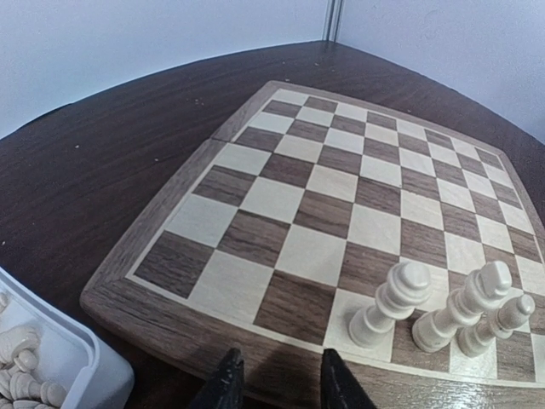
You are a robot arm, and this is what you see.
Prompt: Follow the gripper's pointing line: does it get within 2 centimeters of the cream-white rook at [405, 289]? Format: JSON
Response: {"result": false}

Prompt: Follow the gripper's pointing line: does it get within 2.2 centimeters of the board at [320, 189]? Format: JSON
Response: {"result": false}

Prompt: Follow the gripper's pointing line: does it get within 4 centimeters of the white chess bishop at [475, 338]? Format: JSON
Response: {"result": false}

Prompt: how far ahead of the gripper tips is the board along its axis
(Unit: centimeters) Format: JSON
Response: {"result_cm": 10.3}

